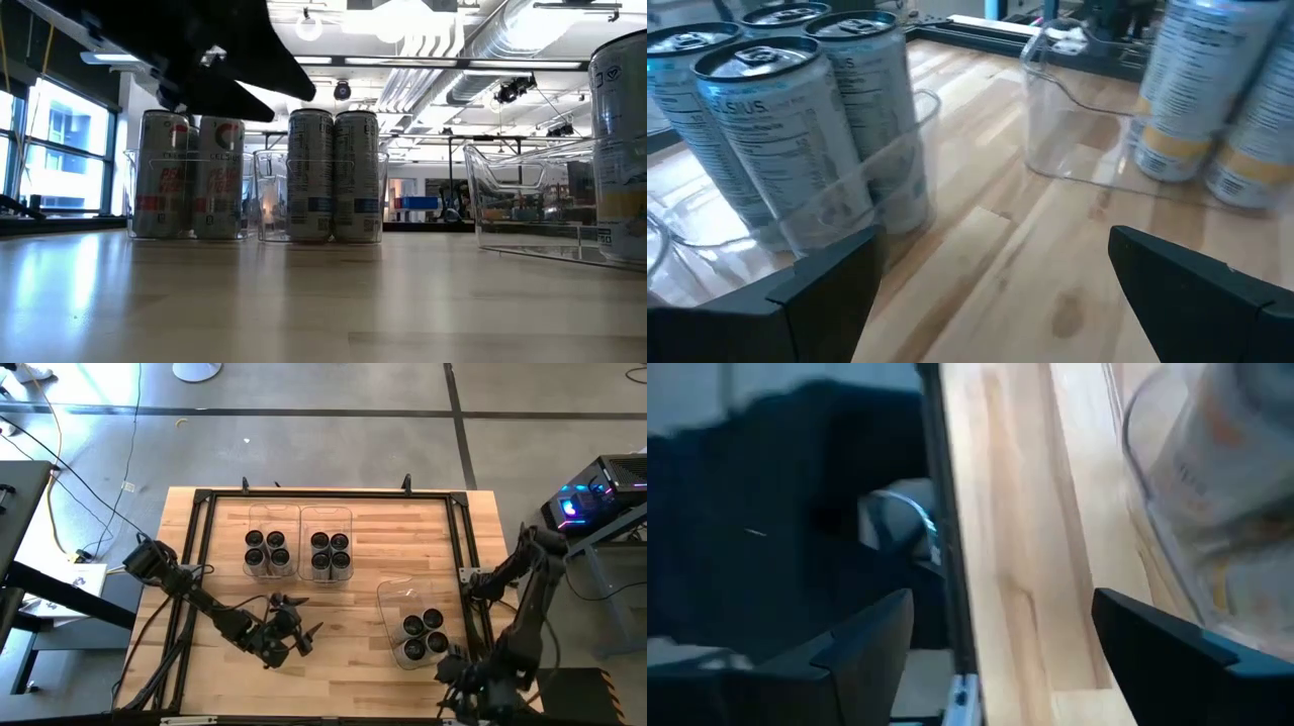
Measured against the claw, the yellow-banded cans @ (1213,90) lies right.
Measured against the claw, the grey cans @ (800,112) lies left.
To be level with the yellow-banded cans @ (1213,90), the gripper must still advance 6.0 inches.
